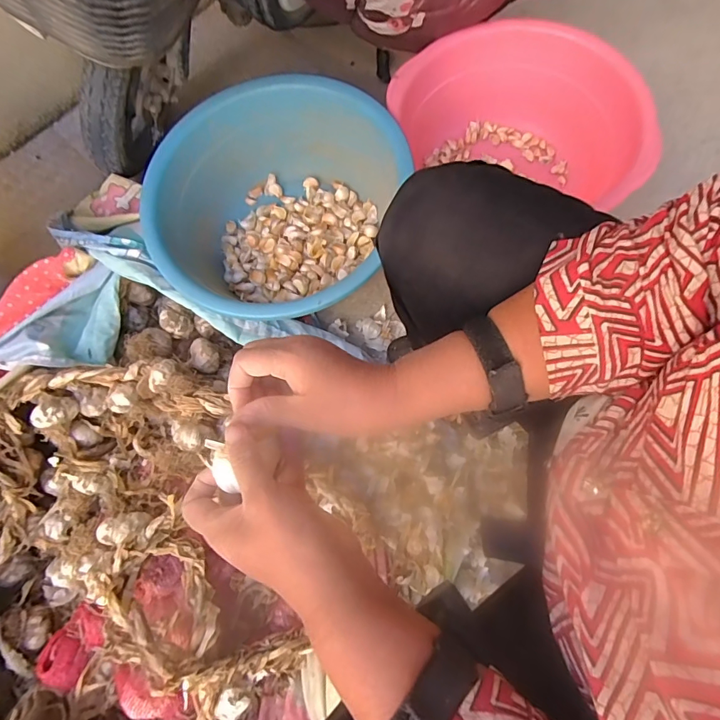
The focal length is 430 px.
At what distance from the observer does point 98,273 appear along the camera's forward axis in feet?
2.28

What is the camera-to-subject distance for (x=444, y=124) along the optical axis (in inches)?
33.92

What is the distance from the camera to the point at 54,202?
2.841 feet

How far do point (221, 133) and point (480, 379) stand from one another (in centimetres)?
71.2

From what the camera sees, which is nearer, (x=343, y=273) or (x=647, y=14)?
(x=343, y=273)

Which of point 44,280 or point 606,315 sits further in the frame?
point 44,280

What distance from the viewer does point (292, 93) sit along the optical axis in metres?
0.73

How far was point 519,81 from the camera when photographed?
0.79 meters

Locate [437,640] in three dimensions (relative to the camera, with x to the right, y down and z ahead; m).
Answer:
(0.044, 0.161, 0.249)

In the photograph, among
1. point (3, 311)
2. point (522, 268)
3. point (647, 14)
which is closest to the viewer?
point (522, 268)

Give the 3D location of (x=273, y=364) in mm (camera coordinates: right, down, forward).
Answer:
(-60, 3, 299)

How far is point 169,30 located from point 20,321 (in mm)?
472

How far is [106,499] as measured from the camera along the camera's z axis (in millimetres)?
626

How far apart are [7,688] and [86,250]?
0.62m

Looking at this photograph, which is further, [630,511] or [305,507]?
[305,507]

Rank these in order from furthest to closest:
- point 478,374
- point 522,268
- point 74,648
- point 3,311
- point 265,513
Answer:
point 3,311 → point 74,648 → point 522,268 → point 478,374 → point 265,513

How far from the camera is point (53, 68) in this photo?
863mm

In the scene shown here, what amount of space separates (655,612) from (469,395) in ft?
0.47

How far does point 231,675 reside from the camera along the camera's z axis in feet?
1.75

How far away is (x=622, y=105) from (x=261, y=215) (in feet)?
2.09

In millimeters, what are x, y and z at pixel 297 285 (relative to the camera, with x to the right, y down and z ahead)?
(-107, -127, 739)

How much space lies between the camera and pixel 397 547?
2.132 feet

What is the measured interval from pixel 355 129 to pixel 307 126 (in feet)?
0.31
